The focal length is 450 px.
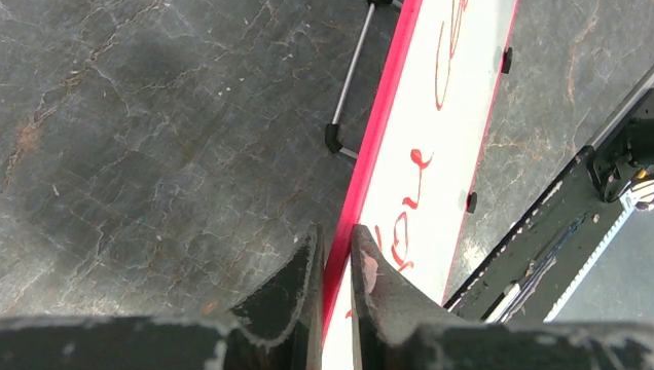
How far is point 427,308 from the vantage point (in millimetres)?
82

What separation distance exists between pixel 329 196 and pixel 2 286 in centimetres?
23.5

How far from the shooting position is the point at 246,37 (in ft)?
1.142

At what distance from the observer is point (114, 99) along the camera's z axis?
12.10 inches

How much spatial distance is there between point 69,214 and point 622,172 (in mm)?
635

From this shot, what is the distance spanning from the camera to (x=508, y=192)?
49.0 cm

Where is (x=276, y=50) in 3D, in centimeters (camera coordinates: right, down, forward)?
(-4.1, -10.9, 36.0)

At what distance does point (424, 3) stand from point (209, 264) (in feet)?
0.822

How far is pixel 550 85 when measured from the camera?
0.521 meters

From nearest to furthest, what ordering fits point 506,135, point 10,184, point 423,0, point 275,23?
1. point 423,0
2. point 10,184
3. point 275,23
4. point 506,135

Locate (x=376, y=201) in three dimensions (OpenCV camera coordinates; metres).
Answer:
(0.018, 0.006, 0.163)

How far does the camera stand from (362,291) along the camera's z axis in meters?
0.091

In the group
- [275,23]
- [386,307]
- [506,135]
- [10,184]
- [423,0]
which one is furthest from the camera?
[506,135]

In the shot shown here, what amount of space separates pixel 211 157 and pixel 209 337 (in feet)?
1.032

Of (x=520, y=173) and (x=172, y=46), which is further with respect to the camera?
(x=520, y=173)

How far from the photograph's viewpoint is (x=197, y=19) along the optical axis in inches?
13.02

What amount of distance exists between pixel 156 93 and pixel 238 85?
60 millimetres

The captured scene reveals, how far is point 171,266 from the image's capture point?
12.87 inches

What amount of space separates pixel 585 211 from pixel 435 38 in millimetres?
472

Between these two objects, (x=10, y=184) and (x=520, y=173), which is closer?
(x=10, y=184)

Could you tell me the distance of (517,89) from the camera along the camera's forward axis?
49.4 cm

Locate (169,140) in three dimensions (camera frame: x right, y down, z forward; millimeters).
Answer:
(-114, -32, 324)

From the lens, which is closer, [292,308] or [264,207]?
[292,308]
